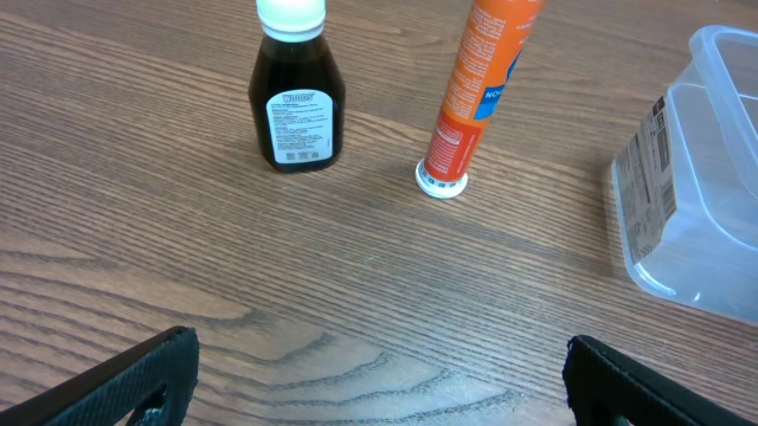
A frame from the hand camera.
Knock the orange tube into the white cap at (293, 18): which way does the white cap at (293, 18) go on camera, right or left?
left
If a divider is placed between the white cap at (293, 18) and the orange tube, on which side of it in the image does the orange tube end up, right or left?
right
